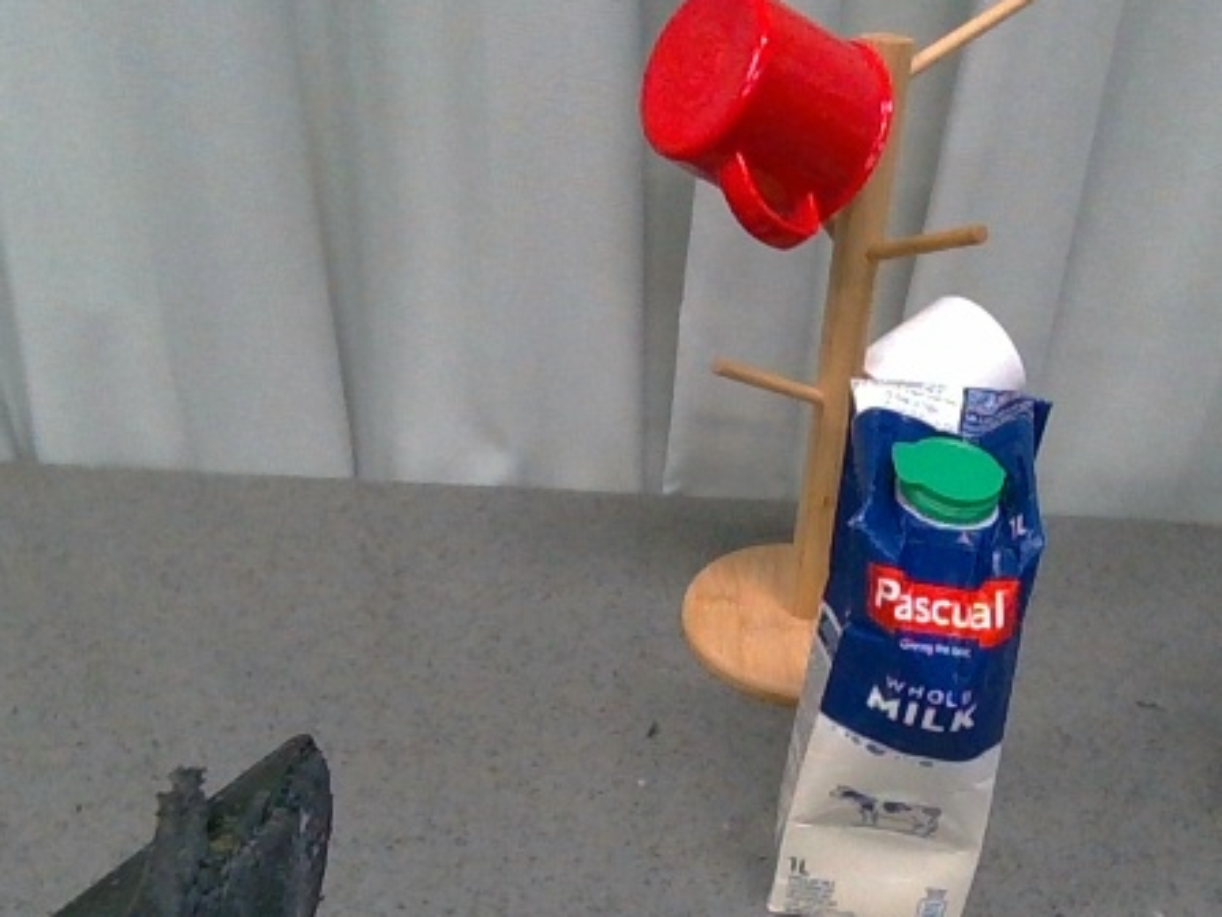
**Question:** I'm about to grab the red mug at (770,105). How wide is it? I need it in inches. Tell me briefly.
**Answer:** To fit around the red mug at (770,105), the fingers should spread 3.7 in.

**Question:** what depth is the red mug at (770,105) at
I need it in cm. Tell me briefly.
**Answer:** From the lens, the red mug at (770,105) is about 37.6 cm away.

